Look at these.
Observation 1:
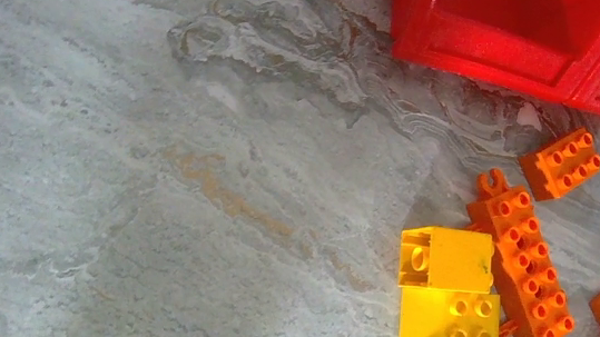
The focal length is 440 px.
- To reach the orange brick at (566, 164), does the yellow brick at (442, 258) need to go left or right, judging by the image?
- Right.
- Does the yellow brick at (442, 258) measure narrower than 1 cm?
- No.
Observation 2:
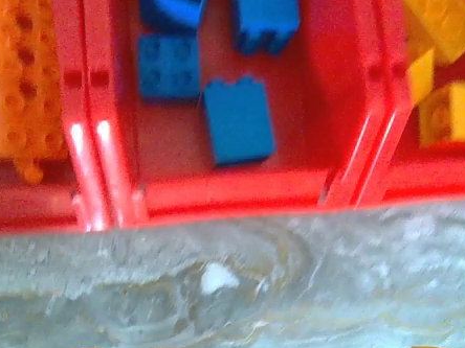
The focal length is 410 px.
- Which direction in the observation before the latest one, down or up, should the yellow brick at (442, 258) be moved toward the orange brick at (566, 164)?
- Up.
